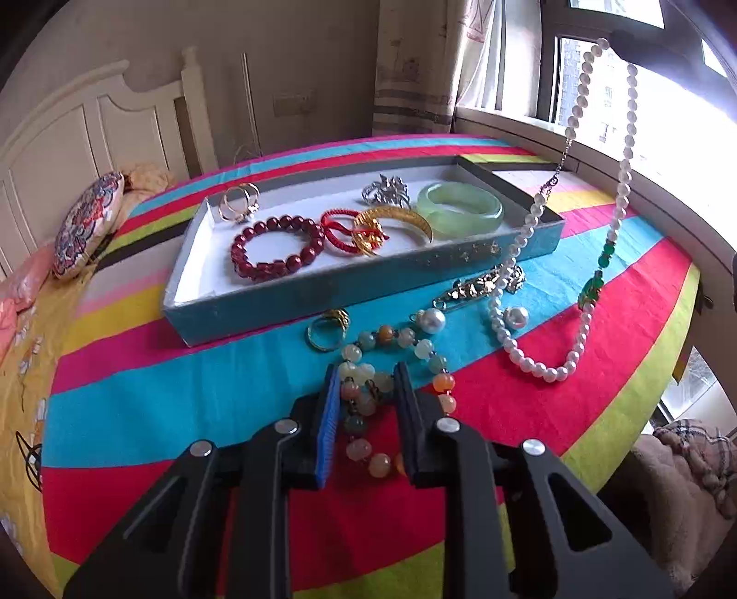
Q: I'm wondering how far the loose pearl near [516, 316] is from the surface at [372, 396].
A: 9.2 centimeters
Q: Which is at a greater distance from the camera, the blue box lid tray near [295, 300] or the surface at [325, 535]?
A: the blue box lid tray near [295, 300]
Q: By what amount is the surface at [563, 125] deeper than the surface at [155, 436]?
A: 57.8 centimeters
Q: The loose pearl near [516, 316] is how far from the camera?
A: 14.5 centimeters
Q: Next: the surface at [492, 362] or the surface at [396, 151], which is closer to the camera?
A: the surface at [492, 362]
Q: Please verify whether the lens is less than 20 centimeters from the surface at [372, 396]. (yes/no)
A: yes
